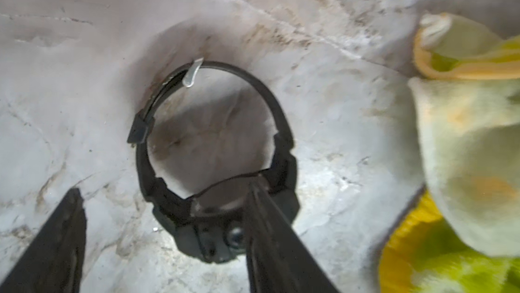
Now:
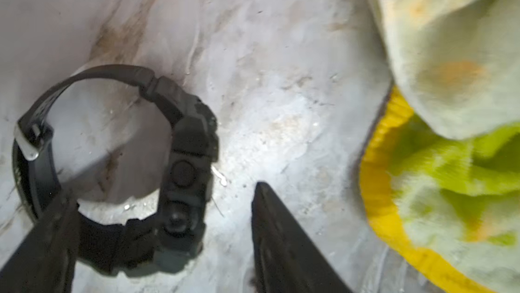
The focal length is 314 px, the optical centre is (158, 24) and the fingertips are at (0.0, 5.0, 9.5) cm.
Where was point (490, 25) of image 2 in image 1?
out of view
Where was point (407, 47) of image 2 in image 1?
[442, 151]
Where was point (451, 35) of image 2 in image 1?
[493, 149]
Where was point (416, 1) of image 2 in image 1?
[455, 110]
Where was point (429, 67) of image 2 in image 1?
[463, 175]
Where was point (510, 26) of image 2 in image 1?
out of view
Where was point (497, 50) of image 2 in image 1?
out of view
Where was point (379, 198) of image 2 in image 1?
[396, 288]
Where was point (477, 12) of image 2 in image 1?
out of view
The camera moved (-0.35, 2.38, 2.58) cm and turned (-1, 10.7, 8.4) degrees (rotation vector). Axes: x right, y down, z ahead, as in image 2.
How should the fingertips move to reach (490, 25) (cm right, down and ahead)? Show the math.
In image 1: out of view, so can't triangulate
Depth ≈ 12.2 cm
Right of the camera = (x - centre x) * depth / focal length = (490 - 158) * 12.2 / 314 = 12.9 cm
Down from the camera = (y - centre y) * depth / focal length = (25 - 24) * 12.2 / 314 = 0.0 cm
Offset = (right, down, depth) - fingertips = (12.9, 0.0, 12.2) - (0.0, 5.0, 9.5) = (12.9, -5.0, 2.7) cm
Between the fingers? no
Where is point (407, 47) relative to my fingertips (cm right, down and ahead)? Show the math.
In image 1: (442, 151)
Lens distortion: small, but non-square pixels can throw off triangulation
Depth ≈ 13.5 cm
Right of the camera = (x - centre x) * depth / focal length = (407 - 158) * 13.5 / 314 = 10.7 cm
Down from the camera = (y - centre y) * depth / focal length = (47 - 24) * 13.5 / 314 = 1.0 cm
Offset = (right, down, depth) - fingertips = (10.7, 1.0, 13.5) - (0.0, 5.0, 9.5) = (10.7, -4.0, 4.0) cm
Between the fingers? no
